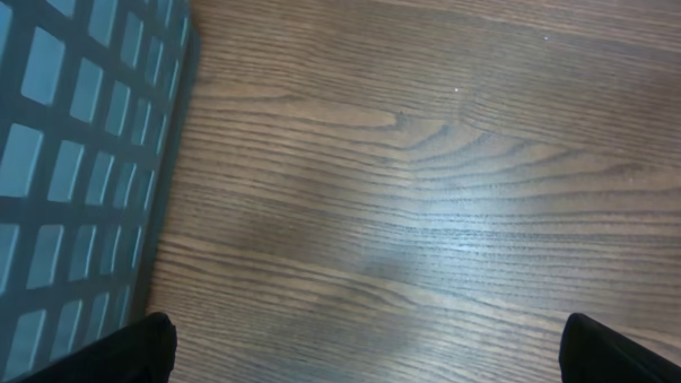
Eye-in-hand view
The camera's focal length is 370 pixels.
| the grey lattice basket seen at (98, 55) relative offset (hand frame) (millimetres; count left and down and forward as positive) | (+118, -60, +104) |
